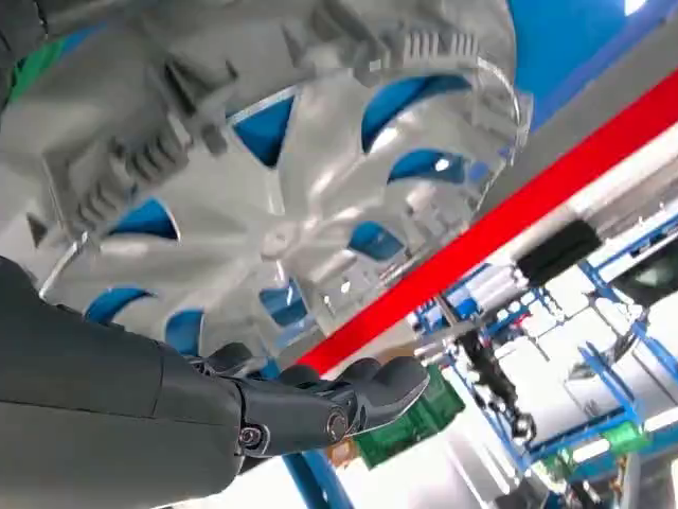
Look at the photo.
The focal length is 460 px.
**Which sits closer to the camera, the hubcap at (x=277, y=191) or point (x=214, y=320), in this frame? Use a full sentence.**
Of the two, the hubcap at (x=277, y=191) and point (x=214, y=320), the one nearest the camera is the hubcap at (x=277, y=191).

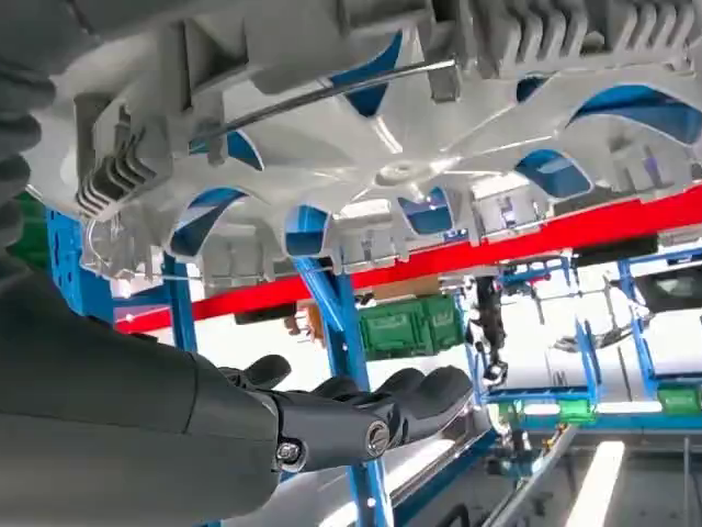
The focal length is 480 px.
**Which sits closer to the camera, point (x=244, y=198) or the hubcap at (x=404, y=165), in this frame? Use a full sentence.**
Of the two, point (x=244, y=198) and the hubcap at (x=404, y=165), the one nearest the camera is the hubcap at (x=404, y=165).

